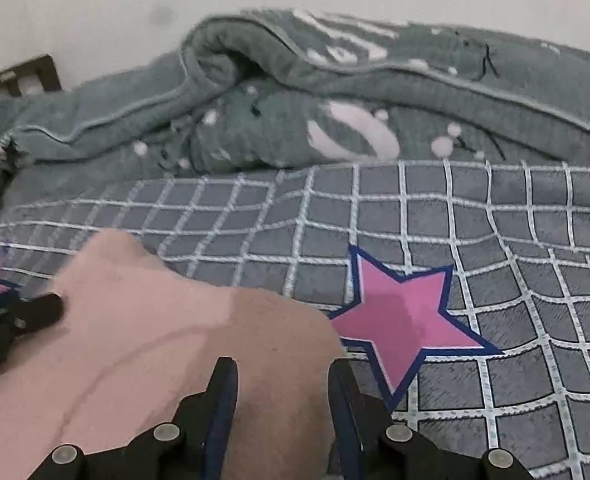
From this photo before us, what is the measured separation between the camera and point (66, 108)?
0.480 meters

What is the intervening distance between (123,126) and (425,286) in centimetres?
41.4

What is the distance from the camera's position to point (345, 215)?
0.960ft

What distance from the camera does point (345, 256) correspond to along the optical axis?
25.9 cm

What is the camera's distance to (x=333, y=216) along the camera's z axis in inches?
11.48

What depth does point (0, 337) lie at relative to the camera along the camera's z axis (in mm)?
118

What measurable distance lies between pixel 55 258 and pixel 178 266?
0.173 metres

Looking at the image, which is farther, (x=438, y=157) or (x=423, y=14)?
(x=423, y=14)

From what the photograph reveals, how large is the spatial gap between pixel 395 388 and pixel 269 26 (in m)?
0.388

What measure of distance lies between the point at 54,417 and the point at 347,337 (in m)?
0.173

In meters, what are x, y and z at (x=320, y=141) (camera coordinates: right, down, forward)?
(0.027, -0.102, 0.346)

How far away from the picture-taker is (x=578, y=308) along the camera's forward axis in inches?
6.96

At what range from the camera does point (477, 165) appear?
28.5 cm

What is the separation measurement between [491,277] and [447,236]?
2.19 inches

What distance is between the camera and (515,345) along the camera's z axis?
6.68 inches

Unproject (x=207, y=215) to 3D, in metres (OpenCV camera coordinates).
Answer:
(-0.087, -0.026, 0.337)

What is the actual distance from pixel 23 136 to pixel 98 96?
14.4 centimetres

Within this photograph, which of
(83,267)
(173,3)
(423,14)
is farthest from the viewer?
(173,3)

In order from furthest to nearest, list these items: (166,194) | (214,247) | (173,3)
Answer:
(173,3) → (166,194) → (214,247)

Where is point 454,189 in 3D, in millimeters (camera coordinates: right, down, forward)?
(142, -48, 283)

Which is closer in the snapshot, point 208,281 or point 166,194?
point 208,281

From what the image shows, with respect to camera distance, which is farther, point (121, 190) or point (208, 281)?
point (121, 190)

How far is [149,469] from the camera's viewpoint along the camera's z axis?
0.187 ft
